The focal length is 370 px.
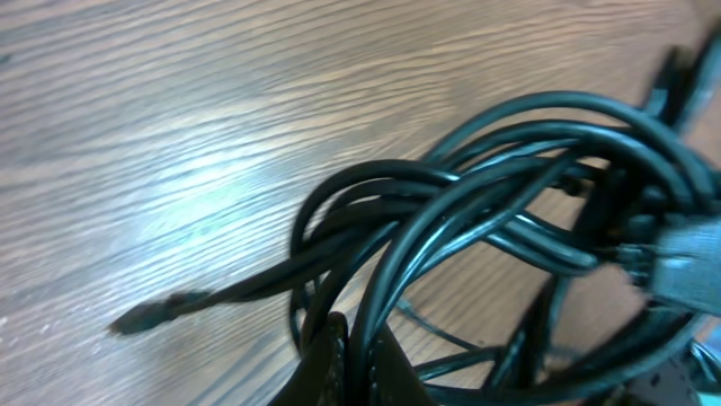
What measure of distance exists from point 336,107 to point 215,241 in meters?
0.143

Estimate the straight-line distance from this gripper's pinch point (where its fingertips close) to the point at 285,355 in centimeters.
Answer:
17.9

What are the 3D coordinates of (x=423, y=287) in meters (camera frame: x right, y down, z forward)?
(0.050, 0.068, 0.301)

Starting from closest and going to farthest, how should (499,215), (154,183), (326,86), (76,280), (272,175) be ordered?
1. (499,215)
2. (76,280)
3. (154,183)
4. (272,175)
5. (326,86)

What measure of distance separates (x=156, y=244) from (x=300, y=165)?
11.3 centimetres

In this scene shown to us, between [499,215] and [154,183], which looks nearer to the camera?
[499,215]

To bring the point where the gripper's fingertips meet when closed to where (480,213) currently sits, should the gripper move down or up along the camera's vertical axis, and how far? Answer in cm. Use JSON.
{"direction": "up", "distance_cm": 3.1}

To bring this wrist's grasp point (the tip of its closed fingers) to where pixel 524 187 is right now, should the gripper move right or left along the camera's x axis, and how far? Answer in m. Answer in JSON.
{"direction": "right", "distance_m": 0.043}

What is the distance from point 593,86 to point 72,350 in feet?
1.825

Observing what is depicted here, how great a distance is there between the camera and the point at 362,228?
9.7cm

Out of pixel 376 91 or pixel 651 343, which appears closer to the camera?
pixel 651 343

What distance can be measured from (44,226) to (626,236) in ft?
0.934

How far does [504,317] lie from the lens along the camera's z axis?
32.6 cm

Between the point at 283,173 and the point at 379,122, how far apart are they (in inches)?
3.83

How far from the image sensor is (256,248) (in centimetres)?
25.9

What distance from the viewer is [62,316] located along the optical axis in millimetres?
210

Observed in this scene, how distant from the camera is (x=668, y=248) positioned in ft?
0.275

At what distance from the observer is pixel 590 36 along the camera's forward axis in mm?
465

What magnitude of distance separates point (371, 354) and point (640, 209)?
0.266 ft

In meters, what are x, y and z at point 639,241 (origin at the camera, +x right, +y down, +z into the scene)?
(0.069, 0.010, 0.090)

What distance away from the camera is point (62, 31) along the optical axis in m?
0.240

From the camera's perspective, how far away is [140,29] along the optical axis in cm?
25.9

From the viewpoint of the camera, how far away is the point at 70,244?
0.716 feet

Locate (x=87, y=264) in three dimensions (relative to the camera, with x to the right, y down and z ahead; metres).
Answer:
(-0.166, 0.037, 0.219)

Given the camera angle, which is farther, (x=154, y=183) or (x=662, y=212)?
(x=154, y=183)

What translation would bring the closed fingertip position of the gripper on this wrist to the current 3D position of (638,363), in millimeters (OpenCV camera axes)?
(75, 9, 2)

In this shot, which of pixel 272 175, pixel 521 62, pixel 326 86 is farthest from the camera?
pixel 521 62
